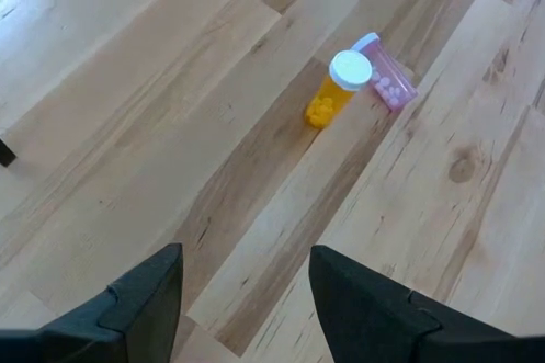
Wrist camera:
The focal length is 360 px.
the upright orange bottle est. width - 23 millimeters.
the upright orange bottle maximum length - 64 millimeters.
